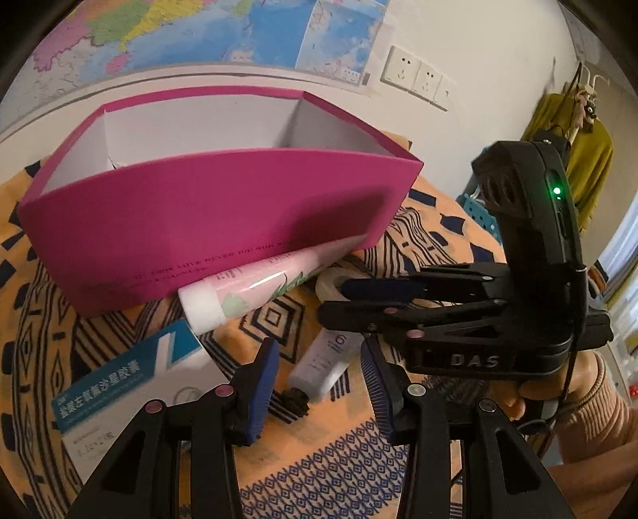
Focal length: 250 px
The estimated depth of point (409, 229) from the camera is 29.1 cm.
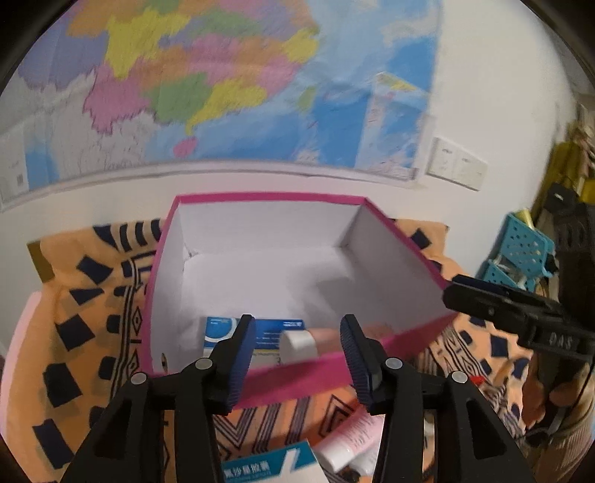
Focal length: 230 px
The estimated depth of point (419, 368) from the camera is 24.4 cm.
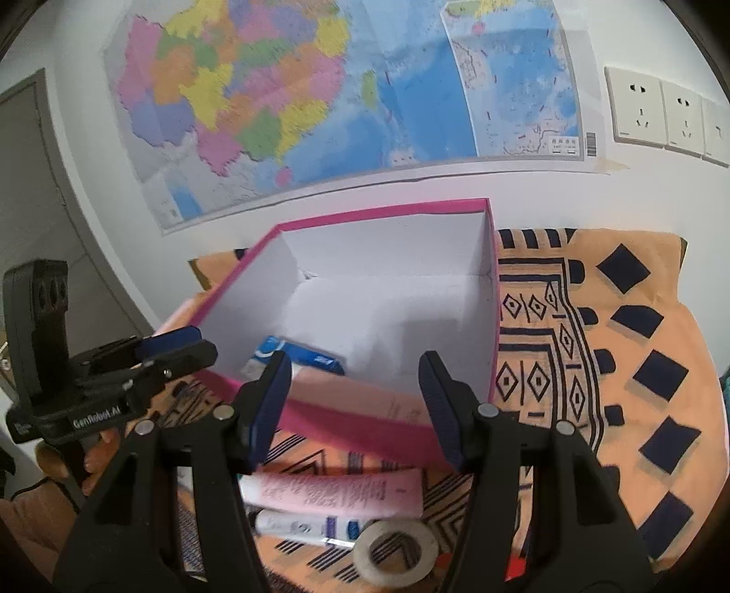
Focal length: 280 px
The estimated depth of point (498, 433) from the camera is 6.2 cm.
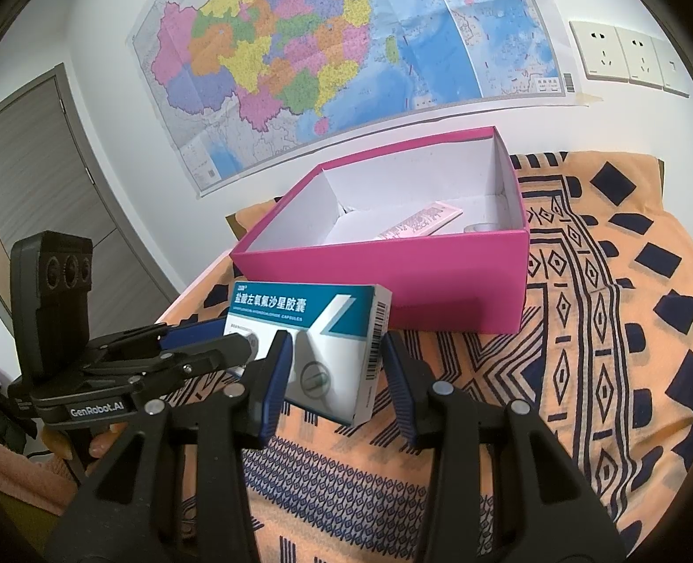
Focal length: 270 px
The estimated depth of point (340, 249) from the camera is 20.5 cm.
